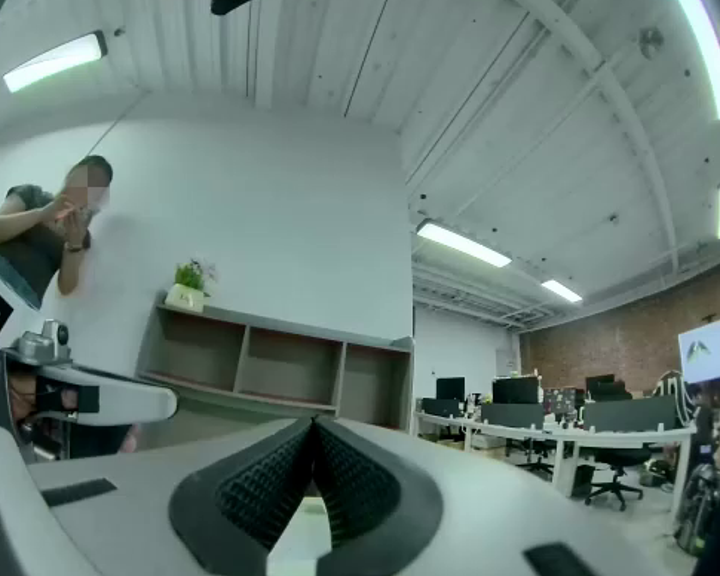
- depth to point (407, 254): 3.8 ft.
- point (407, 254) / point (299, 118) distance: 3.9 ft.
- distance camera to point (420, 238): 9.3 ft.
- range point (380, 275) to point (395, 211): 1.5 ft.
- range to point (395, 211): 4.1 ft.
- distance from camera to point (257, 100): 3.8 ft.
